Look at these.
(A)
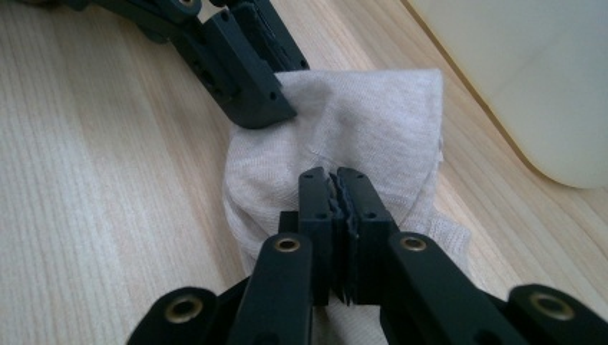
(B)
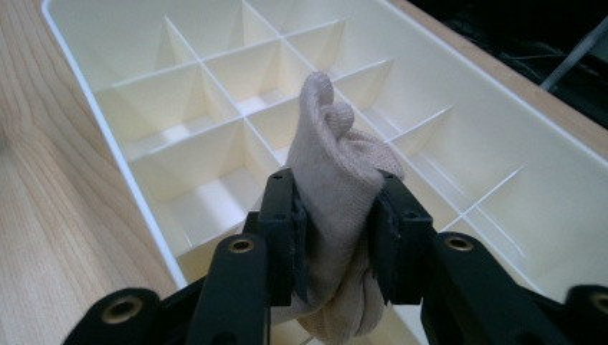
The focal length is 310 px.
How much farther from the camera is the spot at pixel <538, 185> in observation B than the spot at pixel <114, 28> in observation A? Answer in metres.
0.040 m
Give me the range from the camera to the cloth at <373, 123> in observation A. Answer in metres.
0.091 m
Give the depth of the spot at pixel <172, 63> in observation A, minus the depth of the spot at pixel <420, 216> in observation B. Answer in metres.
0.069 m
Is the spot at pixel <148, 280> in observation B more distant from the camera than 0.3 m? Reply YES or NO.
NO
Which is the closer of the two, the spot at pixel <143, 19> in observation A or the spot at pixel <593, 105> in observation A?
the spot at pixel <143, 19> in observation A
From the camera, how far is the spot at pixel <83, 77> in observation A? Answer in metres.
0.129 m
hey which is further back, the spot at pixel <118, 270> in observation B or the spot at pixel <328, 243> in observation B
the spot at pixel <118, 270> in observation B
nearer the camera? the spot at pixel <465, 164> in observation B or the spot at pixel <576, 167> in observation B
the spot at pixel <576, 167> in observation B
